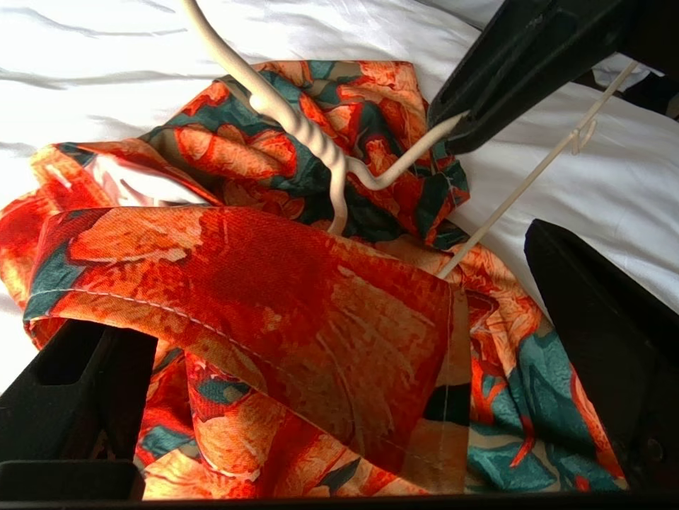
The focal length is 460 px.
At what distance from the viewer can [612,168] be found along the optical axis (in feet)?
1.260

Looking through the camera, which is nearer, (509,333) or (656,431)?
(656,431)

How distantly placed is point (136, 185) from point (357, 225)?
0.487 feet

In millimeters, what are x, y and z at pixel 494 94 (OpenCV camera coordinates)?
(51, -53, 155)

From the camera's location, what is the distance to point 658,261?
13.93 inches

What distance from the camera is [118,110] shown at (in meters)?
0.351

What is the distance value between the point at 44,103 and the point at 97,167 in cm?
14.9

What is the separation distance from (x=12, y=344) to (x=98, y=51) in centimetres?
25.3

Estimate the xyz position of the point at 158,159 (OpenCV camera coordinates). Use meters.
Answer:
(-0.109, -0.057, 0.270)

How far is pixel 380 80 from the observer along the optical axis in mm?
375

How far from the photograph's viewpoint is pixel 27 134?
330mm

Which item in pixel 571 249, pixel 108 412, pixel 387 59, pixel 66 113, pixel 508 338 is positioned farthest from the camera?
pixel 387 59

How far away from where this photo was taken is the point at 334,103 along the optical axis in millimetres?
356

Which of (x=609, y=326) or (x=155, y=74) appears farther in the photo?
(x=155, y=74)

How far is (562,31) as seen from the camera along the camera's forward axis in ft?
0.498

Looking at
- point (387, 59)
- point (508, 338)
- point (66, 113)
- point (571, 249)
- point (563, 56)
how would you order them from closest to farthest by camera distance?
point (571, 249)
point (563, 56)
point (508, 338)
point (66, 113)
point (387, 59)

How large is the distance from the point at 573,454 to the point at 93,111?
404mm

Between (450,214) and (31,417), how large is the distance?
0.314 m

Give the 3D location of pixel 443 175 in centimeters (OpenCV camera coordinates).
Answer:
(6.8, -5.3, 31.1)

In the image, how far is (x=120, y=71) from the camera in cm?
36.9

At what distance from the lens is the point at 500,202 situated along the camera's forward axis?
35.5cm

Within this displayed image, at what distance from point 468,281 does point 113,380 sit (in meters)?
0.269

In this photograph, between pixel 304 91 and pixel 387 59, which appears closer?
pixel 304 91
